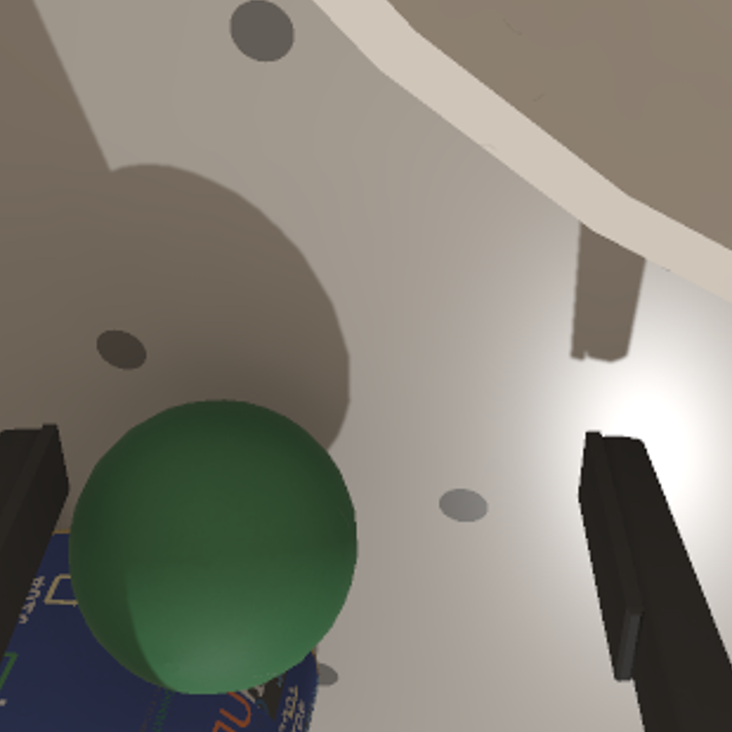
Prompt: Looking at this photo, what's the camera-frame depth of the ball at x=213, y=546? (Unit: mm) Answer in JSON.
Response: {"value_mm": 133}

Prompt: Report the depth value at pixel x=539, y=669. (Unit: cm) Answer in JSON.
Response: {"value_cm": 19.4}

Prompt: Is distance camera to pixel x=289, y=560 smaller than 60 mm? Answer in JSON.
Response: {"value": false}

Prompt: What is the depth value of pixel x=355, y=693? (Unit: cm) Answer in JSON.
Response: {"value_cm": 20.9}

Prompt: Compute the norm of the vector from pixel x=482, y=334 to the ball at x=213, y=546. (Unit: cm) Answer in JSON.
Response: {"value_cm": 4.5}

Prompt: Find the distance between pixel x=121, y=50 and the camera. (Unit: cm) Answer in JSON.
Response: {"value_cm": 12.6}

